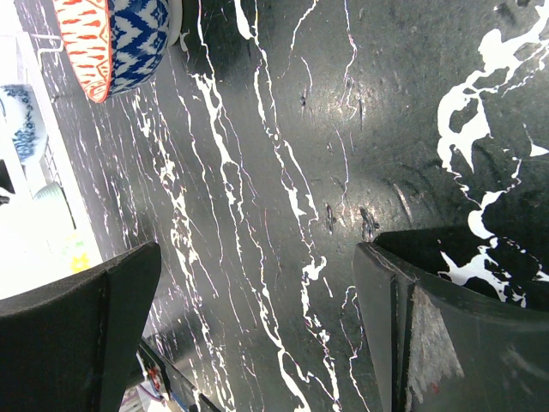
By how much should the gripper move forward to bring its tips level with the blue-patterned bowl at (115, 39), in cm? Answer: 9 cm
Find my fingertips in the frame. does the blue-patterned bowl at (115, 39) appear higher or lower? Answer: higher
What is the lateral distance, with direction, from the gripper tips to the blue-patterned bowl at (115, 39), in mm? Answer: left 72 mm
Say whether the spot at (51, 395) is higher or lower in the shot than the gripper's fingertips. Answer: lower
